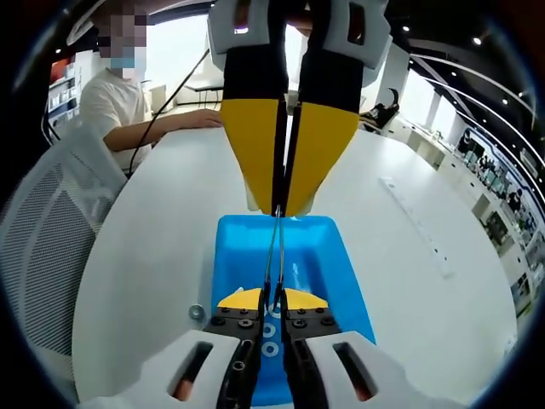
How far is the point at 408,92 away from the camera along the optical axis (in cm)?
269.9

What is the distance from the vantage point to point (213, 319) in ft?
0.217

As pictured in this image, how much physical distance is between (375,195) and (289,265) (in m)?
0.258

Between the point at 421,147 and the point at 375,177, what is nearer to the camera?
the point at 375,177

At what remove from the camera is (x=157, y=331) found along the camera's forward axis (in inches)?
4.65

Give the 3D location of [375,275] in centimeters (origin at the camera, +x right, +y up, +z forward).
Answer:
(13.4, -8.9, 20.1)

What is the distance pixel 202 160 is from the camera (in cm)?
34.3

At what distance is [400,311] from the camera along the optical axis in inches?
6.30

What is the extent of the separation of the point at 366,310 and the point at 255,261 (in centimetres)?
12.9

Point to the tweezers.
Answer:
(282, 247)

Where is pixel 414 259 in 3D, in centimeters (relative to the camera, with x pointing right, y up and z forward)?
(23.3, -8.5, 22.4)

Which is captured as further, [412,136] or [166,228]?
[412,136]

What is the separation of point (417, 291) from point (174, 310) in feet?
1.031

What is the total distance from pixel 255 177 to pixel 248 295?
68mm

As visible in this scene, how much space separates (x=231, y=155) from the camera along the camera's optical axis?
371 millimetres

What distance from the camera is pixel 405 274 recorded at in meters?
0.202

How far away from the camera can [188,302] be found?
150mm

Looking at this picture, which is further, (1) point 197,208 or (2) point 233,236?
(1) point 197,208
